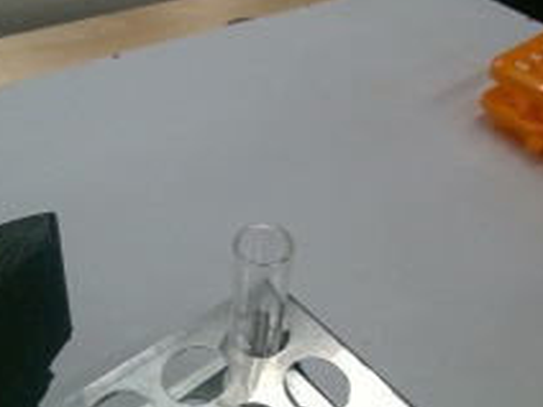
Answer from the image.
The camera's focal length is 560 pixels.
At what distance from the camera does pixel x=377, y=124 appear? Use inches.
15.2in.
Give me the range from the camera to pixel x=441, y=218. Use inches.
12.6in.
Can you tell how much farther the camera is from pixel x=70, y=29 than from pixel x=129, y=400? Use inches.
13.0in.
Tell me how far into the scene pixel x=259, y=188 sits, measured from the camera. Use inches.
12.7in.
Could you check if pixel x=249, y=395 is closer to the camera than 4in? Reply YES or NO.
NO.
distance camera pixel x=26, y=75
Use inches.
16.3in.
